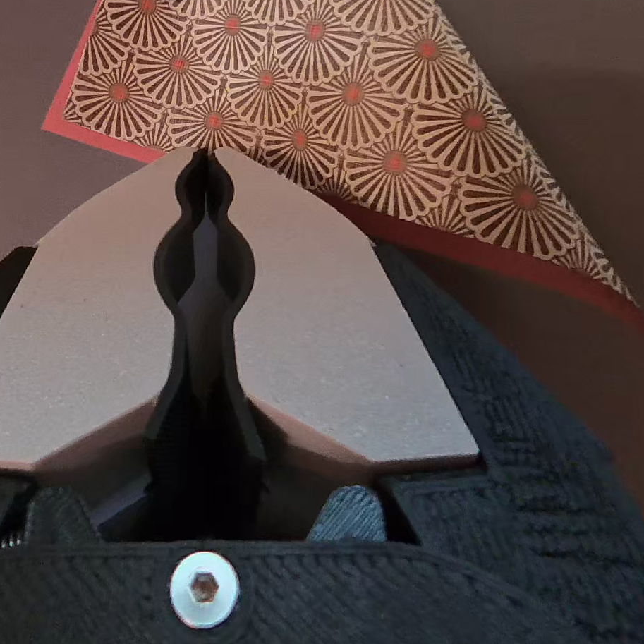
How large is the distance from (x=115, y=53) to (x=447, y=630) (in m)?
0.132

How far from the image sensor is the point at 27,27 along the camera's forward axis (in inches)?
5.04

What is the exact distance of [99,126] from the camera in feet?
0.429

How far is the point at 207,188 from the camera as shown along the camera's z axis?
0.119 meters

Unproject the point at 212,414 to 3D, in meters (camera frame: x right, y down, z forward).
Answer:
(-0.027, 0.019, 0.136)

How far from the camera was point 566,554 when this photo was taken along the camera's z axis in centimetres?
6.7

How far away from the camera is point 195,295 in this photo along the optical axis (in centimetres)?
13.6

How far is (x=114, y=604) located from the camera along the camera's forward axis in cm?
5.2

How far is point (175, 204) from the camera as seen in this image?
0.325ft

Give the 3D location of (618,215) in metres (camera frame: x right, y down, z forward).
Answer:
(0.073, -0.030, 0.160)

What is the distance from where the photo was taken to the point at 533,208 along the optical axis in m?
0.118

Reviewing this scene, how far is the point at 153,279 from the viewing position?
0.085 m

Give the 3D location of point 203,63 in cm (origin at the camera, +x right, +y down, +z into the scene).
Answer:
(-3.0, -6.4, 12.8)
